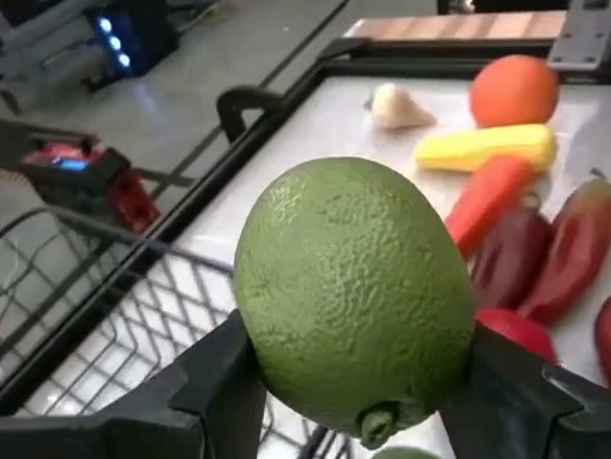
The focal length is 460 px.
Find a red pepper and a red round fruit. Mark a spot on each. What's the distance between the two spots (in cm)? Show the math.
Red pepper: at (586, 223), depth ≈ 30.3 cm
Red round fruit: at (514, 96), depth ≈ 39.7 cm
Difference across the image ≈ 11.6 cm
Depth difference = 39.7 - 30.3 = 9.4 cm
Distance = √(difference across the image² + depth difference²) = √(11.6² + 9.4²) = 14.9 cm
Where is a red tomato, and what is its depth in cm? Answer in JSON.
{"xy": [522, 328], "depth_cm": 23.4}
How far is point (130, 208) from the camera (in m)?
1.74
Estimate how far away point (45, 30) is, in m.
2.90
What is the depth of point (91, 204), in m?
1.75
